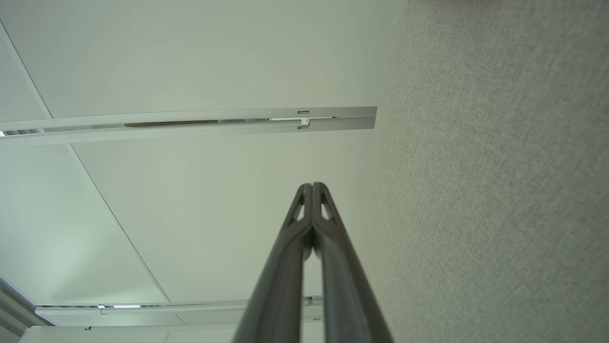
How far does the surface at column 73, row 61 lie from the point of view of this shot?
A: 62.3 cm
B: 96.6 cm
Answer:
A
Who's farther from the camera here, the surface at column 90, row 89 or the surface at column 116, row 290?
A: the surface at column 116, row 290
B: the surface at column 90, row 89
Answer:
A
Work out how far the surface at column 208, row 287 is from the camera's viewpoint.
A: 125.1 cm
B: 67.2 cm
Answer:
A
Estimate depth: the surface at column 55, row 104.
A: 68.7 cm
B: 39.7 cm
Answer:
A
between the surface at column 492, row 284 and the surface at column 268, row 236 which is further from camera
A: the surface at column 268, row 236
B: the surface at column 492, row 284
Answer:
A
